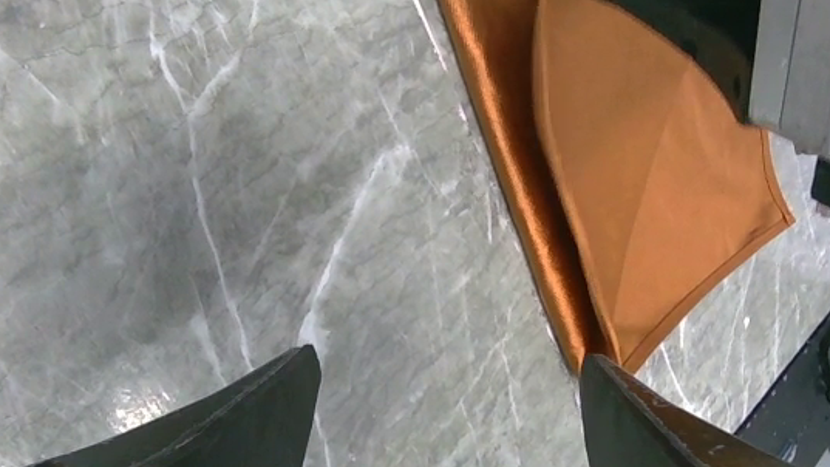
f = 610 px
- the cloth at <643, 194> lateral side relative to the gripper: Right
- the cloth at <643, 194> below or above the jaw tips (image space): Above
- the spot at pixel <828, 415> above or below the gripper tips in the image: Below
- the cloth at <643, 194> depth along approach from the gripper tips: 0.20m
